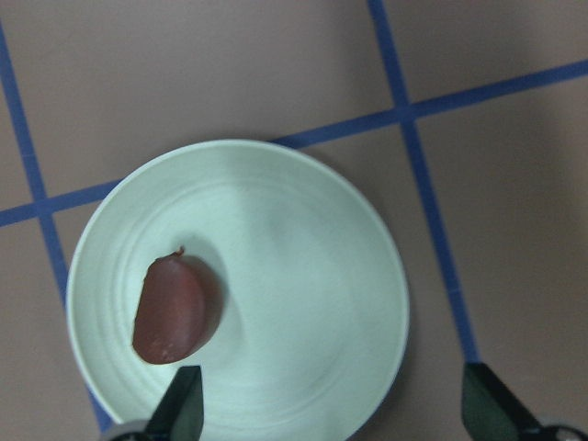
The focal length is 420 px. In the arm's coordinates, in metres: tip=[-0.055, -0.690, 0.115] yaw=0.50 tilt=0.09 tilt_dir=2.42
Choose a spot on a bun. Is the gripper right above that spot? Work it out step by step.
Bun: at (170, 310)
Where the gripper would land: (321, 308)
Gap right in the picture ≈ -0.083 m
Gap up in the picture ≈ 0.008 m
Picture right, in the arm's axes = (cos(yaw), sin(yaw)) = (cos(0.50), sin(0.50)) = (0.878, 0.479)
Picture up, in the arm's axes = (-sin(yaw), cos(yaw)) = (-0.479, 0.878)
Move = gap right × picture right + gap up × picture up = -0.083 × (0.878, 0.479) + 0.008 × (-0.479, 0.878) = (-0.077, -0.033) m
New position = tip + move = (-0.055, -0.690) + (-0.077, -0.033) = (-0.132, -0.723) m
Distance to move = √((-0.077)² + (-0.033)²) = 0.084 m
Lined up (within 0.02 m)? 0.084 ≥ 0.02, so no
